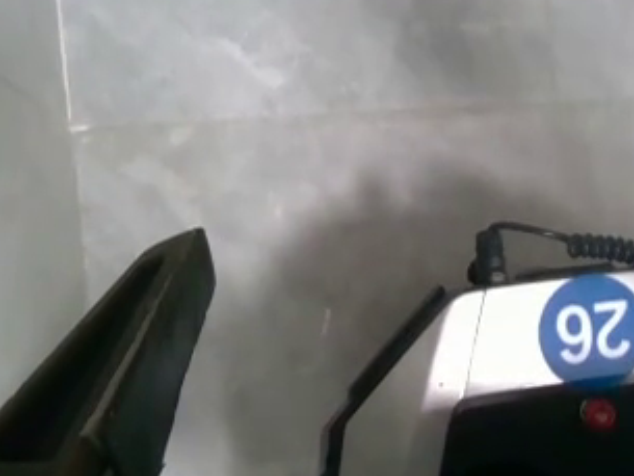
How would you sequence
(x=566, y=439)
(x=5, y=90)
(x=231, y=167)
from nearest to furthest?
(x=566, y=439)
(x=5, y=90)
(x=231, y=167)

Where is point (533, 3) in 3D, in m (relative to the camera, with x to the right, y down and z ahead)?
(0.258, -0.282, 0.802)

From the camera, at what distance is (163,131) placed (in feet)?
2.543

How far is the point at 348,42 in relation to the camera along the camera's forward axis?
0.793 m

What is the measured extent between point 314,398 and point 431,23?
45.3 centimetres

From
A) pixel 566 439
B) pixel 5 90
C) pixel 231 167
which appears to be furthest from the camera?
pixel 231 167

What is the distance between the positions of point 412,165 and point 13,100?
40.1cm

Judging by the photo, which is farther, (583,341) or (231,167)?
(231,167)

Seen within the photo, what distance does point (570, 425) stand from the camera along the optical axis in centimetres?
51.0

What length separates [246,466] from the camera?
2.497 ft

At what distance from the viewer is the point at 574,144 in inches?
31.18

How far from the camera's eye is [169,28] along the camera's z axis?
2.570 ft

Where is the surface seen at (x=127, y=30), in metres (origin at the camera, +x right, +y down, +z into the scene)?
(-0.201, -0.222, 0.780)

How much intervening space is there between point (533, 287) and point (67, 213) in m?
0.475

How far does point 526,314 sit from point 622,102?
41.6cm

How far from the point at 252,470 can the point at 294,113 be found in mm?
404

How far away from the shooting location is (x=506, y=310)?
51.7 cm

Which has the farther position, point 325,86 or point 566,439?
point 325,86

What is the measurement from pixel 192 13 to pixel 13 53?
20.2 cm

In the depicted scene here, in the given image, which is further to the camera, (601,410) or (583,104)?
(583,104)

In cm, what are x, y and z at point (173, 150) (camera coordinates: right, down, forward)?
(-15.4, -9.3, 77.4)

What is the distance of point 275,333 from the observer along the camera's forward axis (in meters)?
0.768

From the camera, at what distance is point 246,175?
776mm
